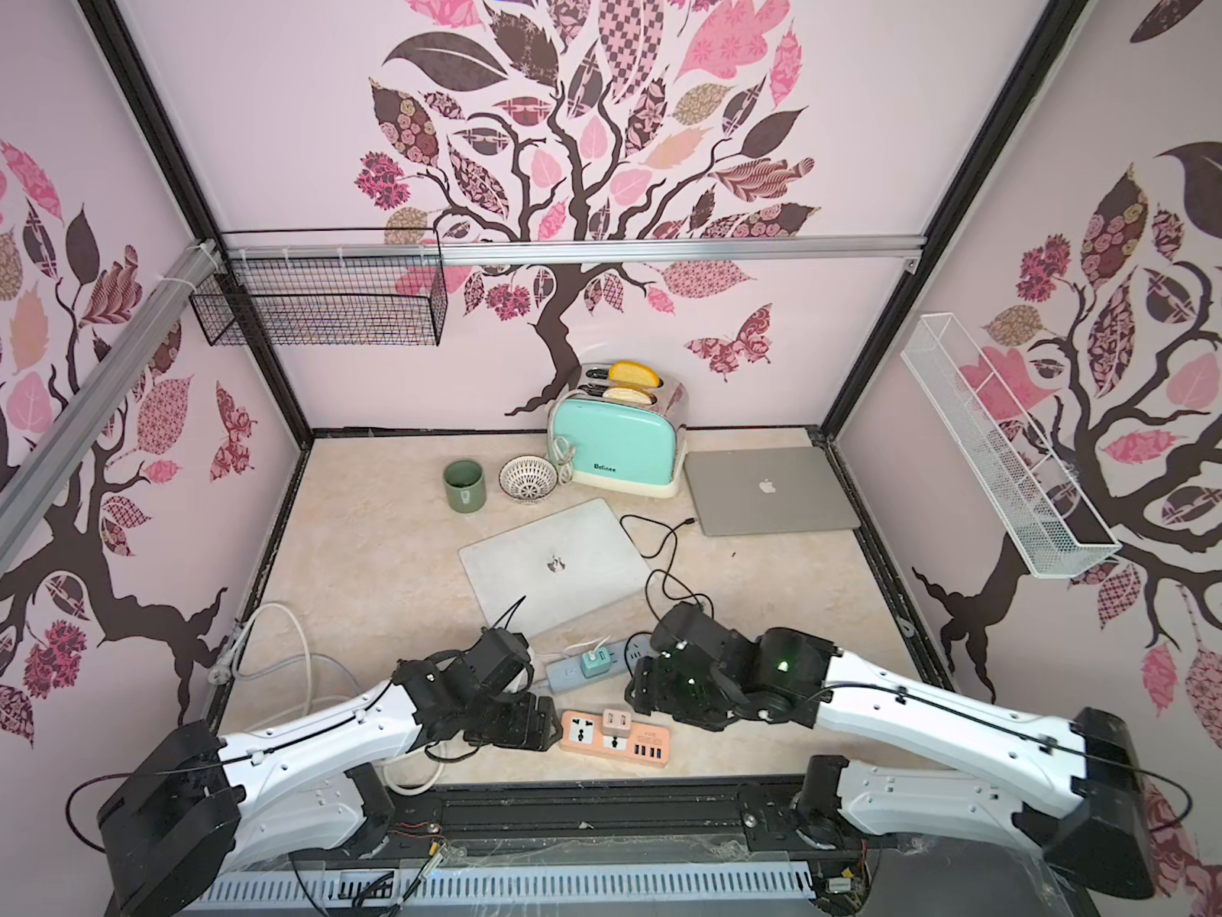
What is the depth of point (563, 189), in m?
0.89
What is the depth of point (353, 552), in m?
1.05
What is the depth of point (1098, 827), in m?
0.39
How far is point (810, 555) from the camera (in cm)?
104.0
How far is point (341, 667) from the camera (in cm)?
90.0
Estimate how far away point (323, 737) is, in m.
0.49
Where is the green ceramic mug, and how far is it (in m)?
(465, 480), 1.077 m
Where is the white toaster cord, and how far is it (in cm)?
(564, 455), 104.5 cm
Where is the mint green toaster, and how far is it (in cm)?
(625, 436), 102.2 cm
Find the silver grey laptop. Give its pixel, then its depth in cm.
(734, 492), 111.5 cm
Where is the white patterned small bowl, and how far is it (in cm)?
(527, 478), 113.2 cm
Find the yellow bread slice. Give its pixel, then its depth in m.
(621, 373), 1.072 m
